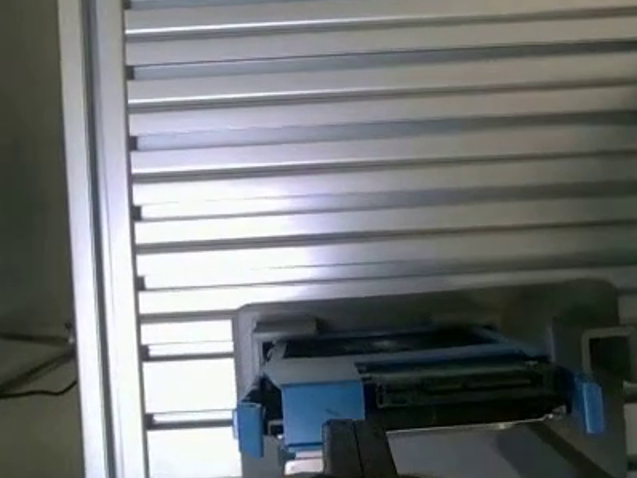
The disk at (412, 394) is at a depth of 8.0 inches.
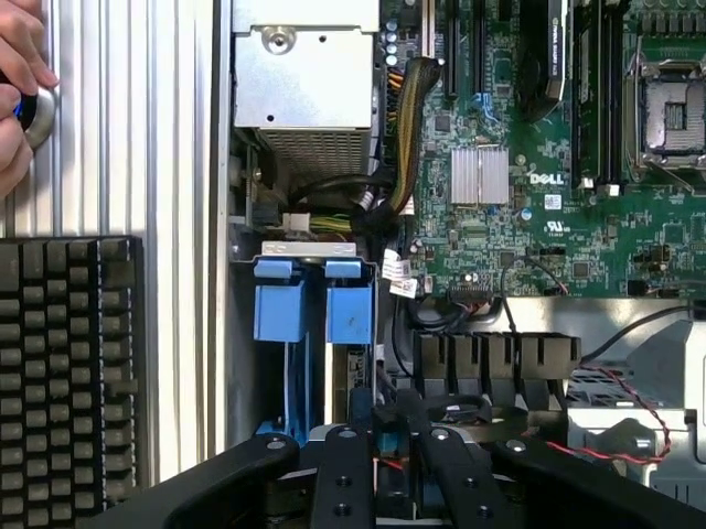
The disk at (349, 316) is at a depth of 8.1 inches.
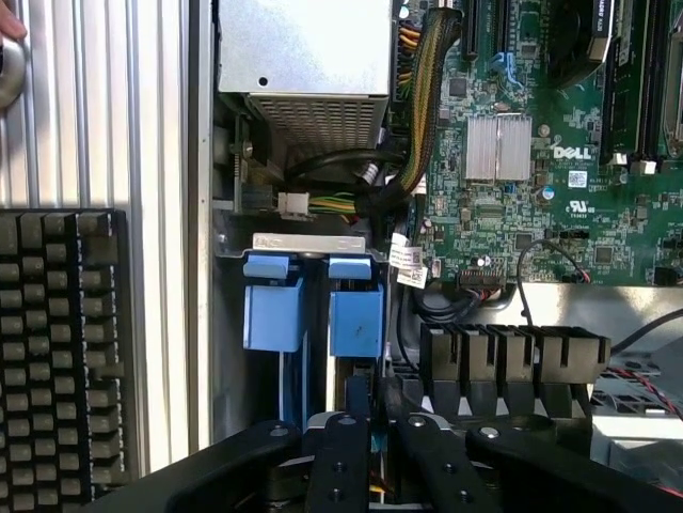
The surface at (74, 426) is at a depth of 12.1 inches.
